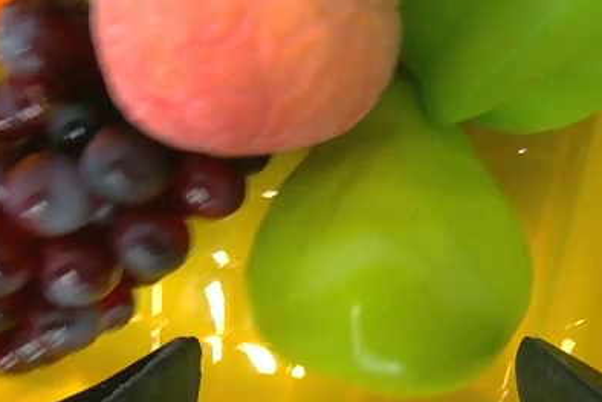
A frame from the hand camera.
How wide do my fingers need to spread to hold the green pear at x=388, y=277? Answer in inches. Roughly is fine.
3 inches.
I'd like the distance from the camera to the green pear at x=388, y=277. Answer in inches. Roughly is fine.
5 inches.
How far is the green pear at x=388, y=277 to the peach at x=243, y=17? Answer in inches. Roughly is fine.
2 inches.
